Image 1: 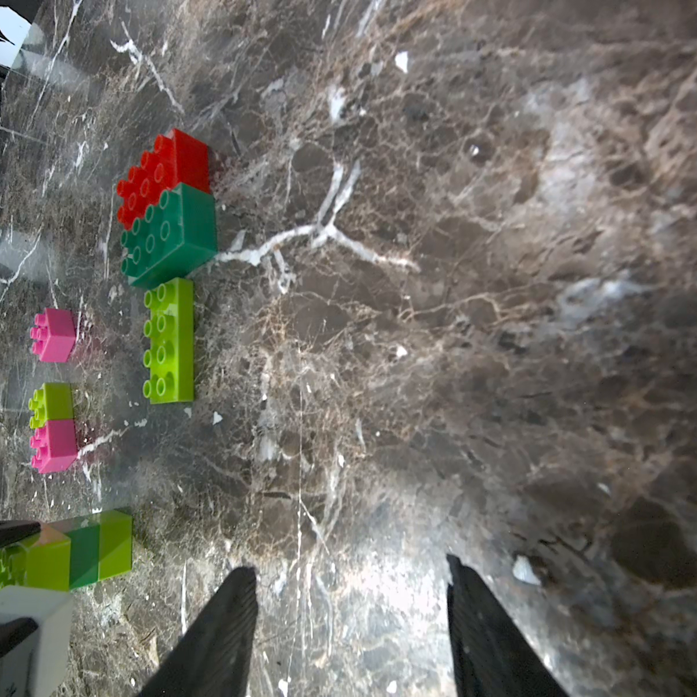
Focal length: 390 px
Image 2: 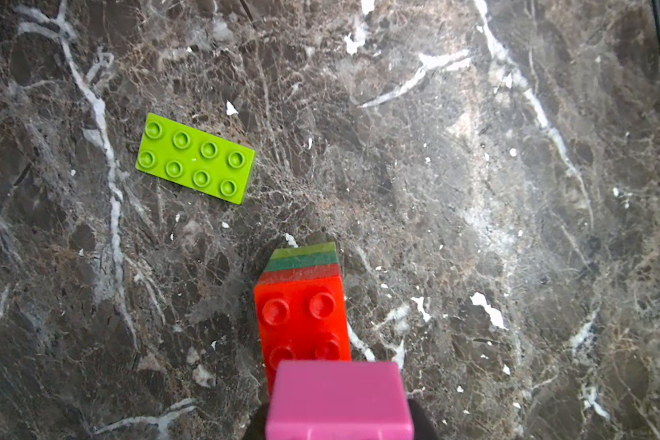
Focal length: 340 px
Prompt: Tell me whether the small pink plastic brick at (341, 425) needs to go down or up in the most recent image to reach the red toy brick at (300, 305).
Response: Up

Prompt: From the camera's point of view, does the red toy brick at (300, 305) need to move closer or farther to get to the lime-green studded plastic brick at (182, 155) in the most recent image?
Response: Farther

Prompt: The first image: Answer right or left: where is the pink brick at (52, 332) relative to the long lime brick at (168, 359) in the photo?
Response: Left

